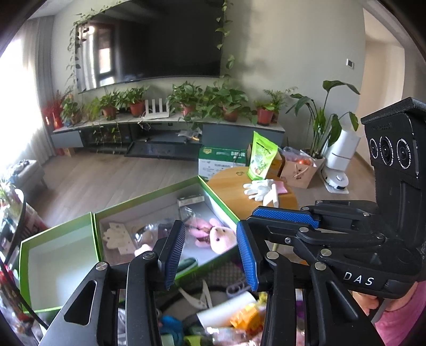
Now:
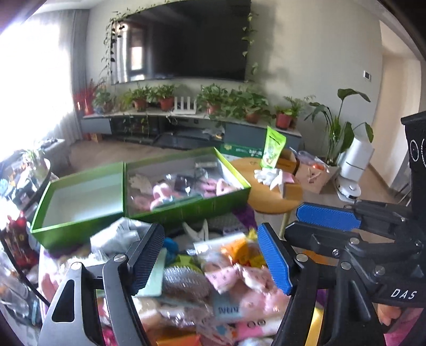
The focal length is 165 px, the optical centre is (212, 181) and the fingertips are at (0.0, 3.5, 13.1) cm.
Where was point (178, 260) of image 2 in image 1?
[188, 343]
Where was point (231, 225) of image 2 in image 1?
[234, 279]
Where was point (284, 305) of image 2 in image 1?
out of view
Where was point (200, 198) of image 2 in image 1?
[194, 264]
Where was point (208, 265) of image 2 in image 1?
[221, 343]
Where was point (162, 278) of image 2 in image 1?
out of view
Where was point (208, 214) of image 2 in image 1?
[205, 272]
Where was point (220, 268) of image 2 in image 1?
[235, 344]
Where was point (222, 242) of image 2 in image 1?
[229, 312]
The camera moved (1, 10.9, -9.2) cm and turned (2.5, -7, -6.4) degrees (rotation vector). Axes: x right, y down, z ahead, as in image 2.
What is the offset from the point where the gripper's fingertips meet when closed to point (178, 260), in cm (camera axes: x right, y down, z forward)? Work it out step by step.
Same point in image 1: (188, 343)
Lens distortion: too large to triangulate
Depth ≈ 23.7 cm
Right of the camera ≈ -5.3 cm
Down from the camera ≈ 12.4 cm
Offset = (right, down, depth) − fingertips = (-5.3, 12.4, 23.7) − (0.0, 3.5, 13.1) = (-5.3, 8.9, 10.6) cm
If I closed now, would that point be between the fingertips? no
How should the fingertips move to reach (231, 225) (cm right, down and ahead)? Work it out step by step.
Same point in image 1: (234, 279)
Lens distortion: too large to triangulate
Depth ≈ 35.9 cm
Right of the camera ≈ 4.4 cm
Down from the camera ≈ 9.7 cm
Offset = (right, down, depth) − fingertips = (4.4, 9.7, 35.9) − (0.0, 3.5, 13.1) = (4.4, 6.2, 22.8) cm
If I closed now, would that point be between the fingertips? no
